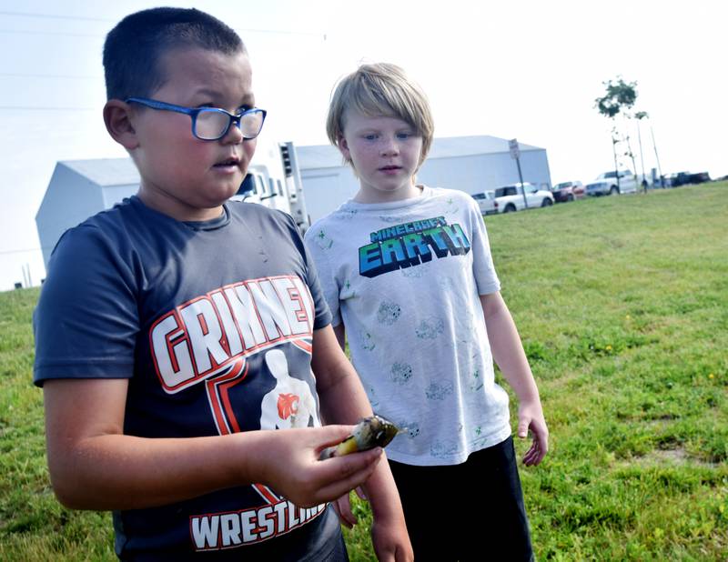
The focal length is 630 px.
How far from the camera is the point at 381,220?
219 centimetres

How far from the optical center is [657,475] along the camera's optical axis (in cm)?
359

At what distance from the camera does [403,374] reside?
204 cm

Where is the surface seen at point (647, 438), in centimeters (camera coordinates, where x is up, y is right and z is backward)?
(-104, 186, -416)

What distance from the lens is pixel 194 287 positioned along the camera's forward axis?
1215mm

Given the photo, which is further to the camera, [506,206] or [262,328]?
[506,206]

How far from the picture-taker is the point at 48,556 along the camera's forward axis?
3076 millimetres

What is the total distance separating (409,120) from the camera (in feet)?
7.11

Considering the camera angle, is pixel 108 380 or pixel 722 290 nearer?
pixel 108 380

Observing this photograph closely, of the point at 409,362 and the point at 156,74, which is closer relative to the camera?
the point at 156,74

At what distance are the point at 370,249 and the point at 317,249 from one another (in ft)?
0.64

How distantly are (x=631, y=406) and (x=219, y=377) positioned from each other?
4348mm

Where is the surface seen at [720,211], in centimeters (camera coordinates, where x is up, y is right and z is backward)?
(206, 1055, -1872)

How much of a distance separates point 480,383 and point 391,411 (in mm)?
314

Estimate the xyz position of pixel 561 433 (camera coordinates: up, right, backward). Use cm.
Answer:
(-106, 137, -439)

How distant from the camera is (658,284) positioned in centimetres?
967

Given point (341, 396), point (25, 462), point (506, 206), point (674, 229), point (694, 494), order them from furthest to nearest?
point (506, 206)
point (674, 229)
point (25, 462)
point (694, 494)
point (341, 396)

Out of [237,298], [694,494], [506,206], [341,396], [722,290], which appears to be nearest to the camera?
[237,298]

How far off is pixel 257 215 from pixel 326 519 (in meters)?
0.72

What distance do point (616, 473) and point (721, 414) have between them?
1270 mm

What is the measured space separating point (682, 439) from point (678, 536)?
132 centimetres

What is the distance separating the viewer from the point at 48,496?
12.5 feet

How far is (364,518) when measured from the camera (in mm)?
3488
